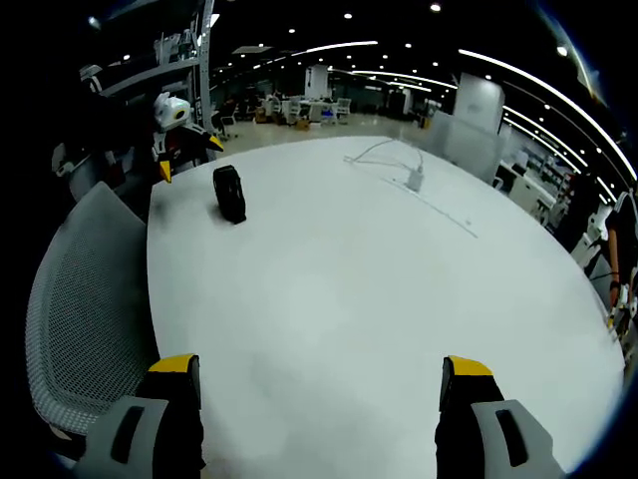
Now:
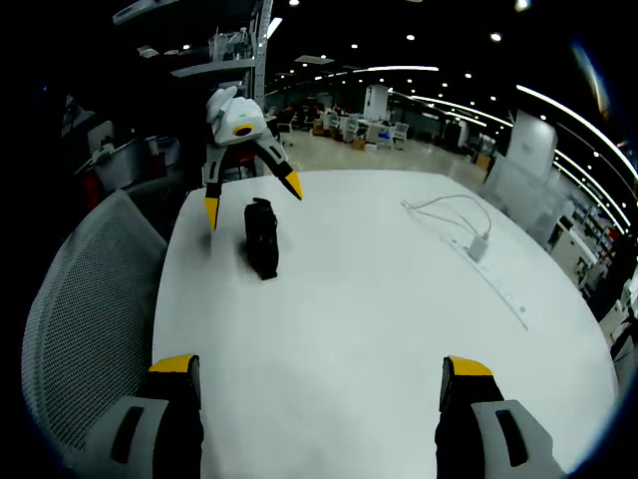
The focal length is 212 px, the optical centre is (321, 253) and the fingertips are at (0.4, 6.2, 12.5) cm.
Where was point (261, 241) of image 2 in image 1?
[231, 193]
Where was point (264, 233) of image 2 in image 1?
[232, 185]
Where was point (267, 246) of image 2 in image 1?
[236, 198]
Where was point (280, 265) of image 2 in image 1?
[247, 212]
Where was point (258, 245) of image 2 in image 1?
[228, 199]
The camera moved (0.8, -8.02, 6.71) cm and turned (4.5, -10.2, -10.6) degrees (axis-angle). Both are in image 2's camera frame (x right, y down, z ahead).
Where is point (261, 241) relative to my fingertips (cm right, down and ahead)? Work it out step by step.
In image 1: (231, 193)
Lens distortion: too large to triangulate
Estimated depth ≈ 29.5 cm
Right of the camera ≈ -8.5 cm
Down from the camera ≈ -1.7 cm
From the fingertips = (right, down, depth) - fingertips = (-8.5, -1.7, 29.5) - (0.4, 6.2, 12.5) = (-8.9, -7.9, 17.0) cm
Between the fingers? no
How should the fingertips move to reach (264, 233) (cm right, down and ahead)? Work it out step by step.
In image 1: (232, 185)
Lens distortion: too large to triangulate
Estimated depth ≈ 29.4 cm
Right of the camera ≈ -8.1 cm
Down from the camera ≈ -3.0 cm
From the fingertips = (right, down, depth) - fingertips = (-8.1, -3.0, 29.4) - (0.4, 6.2, 12.5) = (-8.5, -9.2, 16.9) cm
Between the fingers? no
